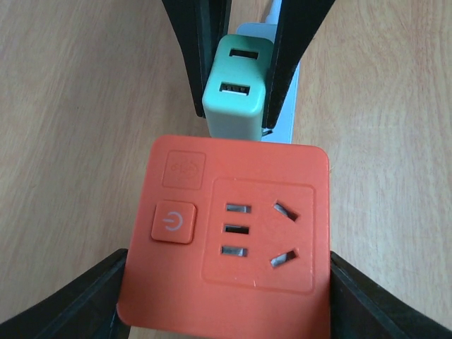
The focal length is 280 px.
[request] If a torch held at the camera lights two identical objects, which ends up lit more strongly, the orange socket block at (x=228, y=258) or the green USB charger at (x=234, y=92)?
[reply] The orange socket block.
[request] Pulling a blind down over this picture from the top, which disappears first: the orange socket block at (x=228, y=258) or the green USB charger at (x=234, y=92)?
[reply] The green USB charger.
